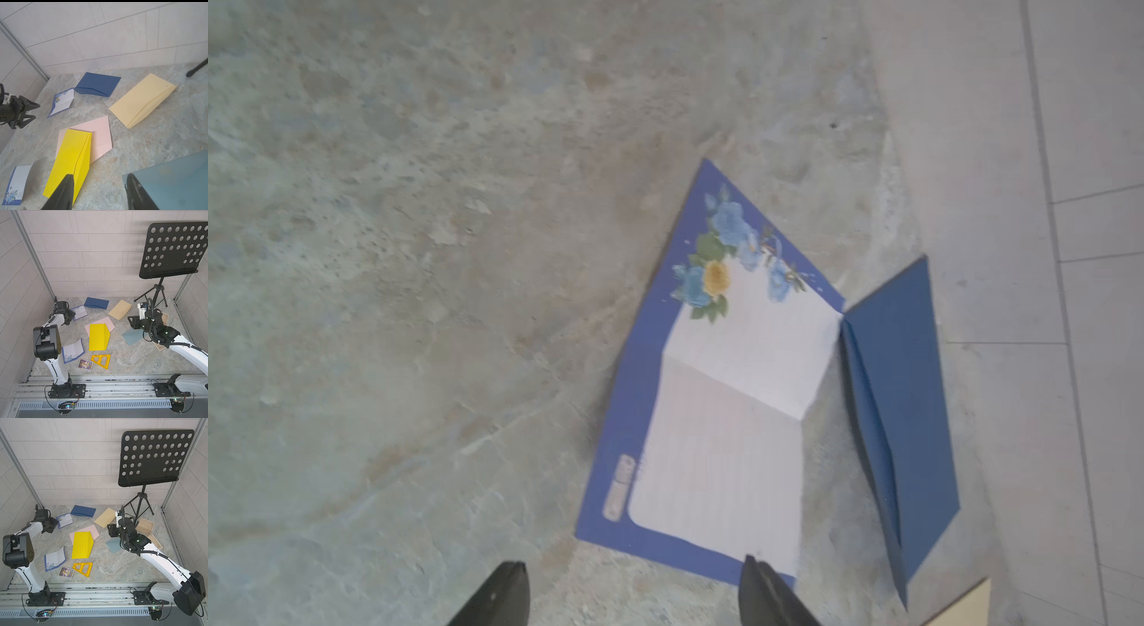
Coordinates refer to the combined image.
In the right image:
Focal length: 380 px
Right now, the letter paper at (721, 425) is 112 millimetres from the gripper tips.
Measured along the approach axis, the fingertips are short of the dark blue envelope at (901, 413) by 166 millimetres.
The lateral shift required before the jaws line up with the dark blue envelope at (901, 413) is 190 millimetres right.
